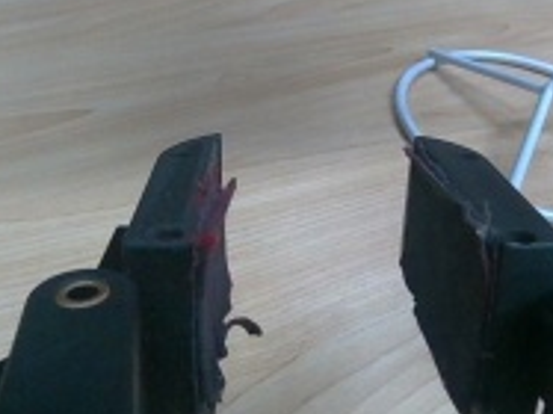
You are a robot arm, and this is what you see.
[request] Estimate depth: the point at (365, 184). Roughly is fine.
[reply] Approximately 28 centimetres
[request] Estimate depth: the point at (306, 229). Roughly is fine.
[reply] Approximately 25 centimetres
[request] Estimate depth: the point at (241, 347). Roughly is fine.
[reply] Approximately 21 centimetres
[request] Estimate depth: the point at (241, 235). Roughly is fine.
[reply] Approximately 24 centimetres
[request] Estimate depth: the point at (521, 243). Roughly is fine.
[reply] Approximately 8 centimetres
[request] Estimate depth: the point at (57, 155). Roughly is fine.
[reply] Approximately 26 centimetres
